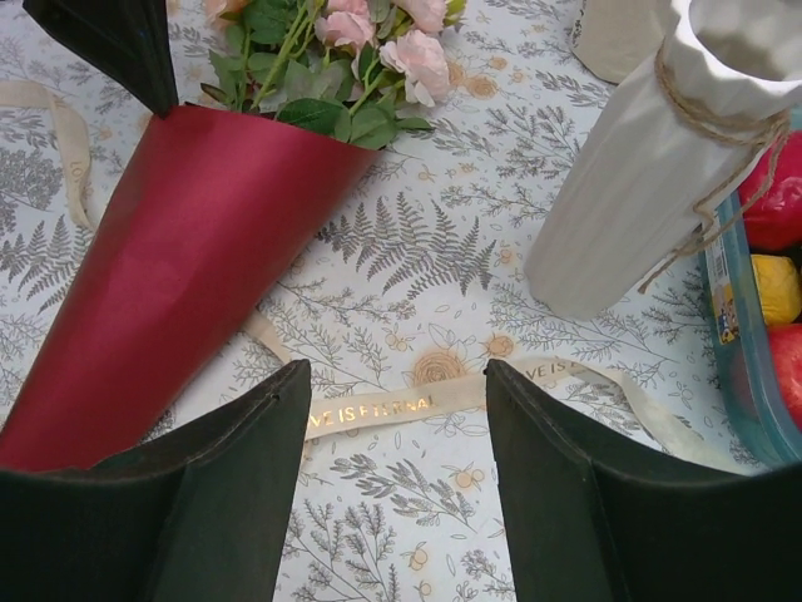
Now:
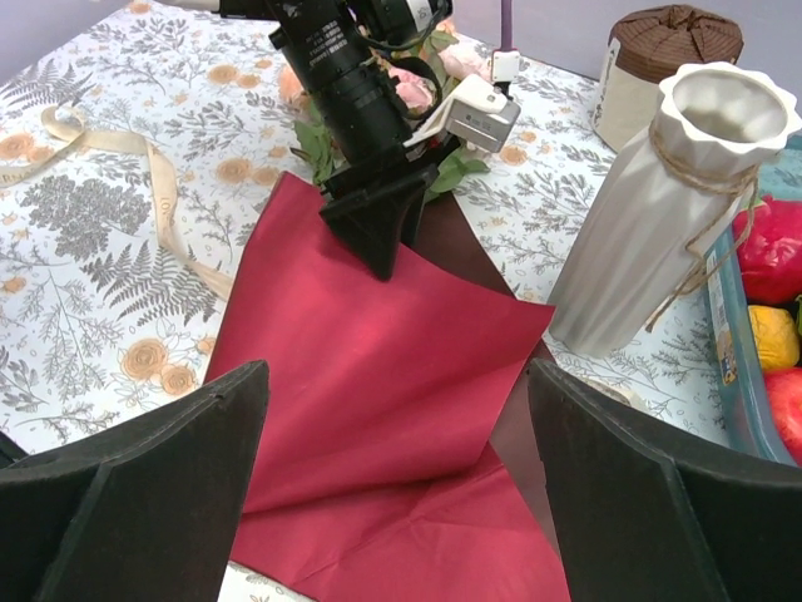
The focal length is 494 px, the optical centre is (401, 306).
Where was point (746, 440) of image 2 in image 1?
[744, 402]
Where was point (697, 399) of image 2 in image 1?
[690, 358]
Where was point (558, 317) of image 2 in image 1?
[541, 278]
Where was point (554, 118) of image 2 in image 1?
[527, 39]
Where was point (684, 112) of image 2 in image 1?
[700, 36]
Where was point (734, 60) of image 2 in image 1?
out of view
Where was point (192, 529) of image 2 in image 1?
on the gripper
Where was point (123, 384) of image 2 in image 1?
hidden
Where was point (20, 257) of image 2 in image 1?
out of view
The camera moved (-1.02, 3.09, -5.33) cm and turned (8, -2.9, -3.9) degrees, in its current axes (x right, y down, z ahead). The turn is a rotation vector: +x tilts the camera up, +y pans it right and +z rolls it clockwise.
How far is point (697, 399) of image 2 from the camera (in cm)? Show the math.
Match in image 1: (690, 358)
Lens distortion: small
Without the rotation = (690, 358) rotated by (-8, 2.9, 3.9) degrees = (727, 454)
Parallax in y = 454 - 399 = 55 px
Pixels from centre = 454 - 306 = 148 px
Depth = (focal length × move down - pixels from centre × move ahead) / parallax = (494 × 3.09 - 148 × (-5.33)) / 55 = (1526.46 - (-788.84)) / 55 = 2315.3 / 55 = 42.1 cm
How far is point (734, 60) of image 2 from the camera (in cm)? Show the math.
Match in image 1: out of view, so can't triangulate
Depth ≈ 47.5 cm
